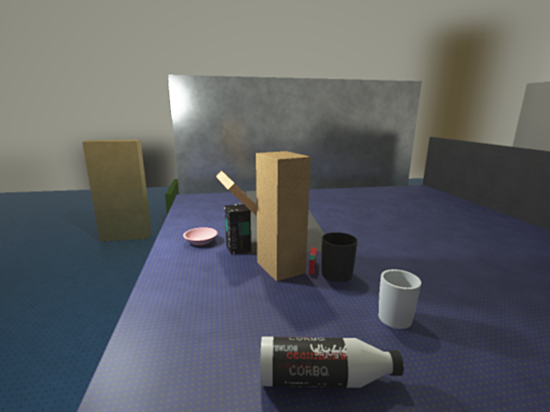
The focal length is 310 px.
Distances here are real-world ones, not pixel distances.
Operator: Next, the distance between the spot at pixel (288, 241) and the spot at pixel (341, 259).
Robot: approx. 11cm
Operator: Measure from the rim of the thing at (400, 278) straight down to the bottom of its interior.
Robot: approx. 7cm
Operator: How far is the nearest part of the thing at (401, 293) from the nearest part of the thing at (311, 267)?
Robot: approx. 16cm
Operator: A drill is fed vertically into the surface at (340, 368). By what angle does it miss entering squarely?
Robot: approx. 61 degrees
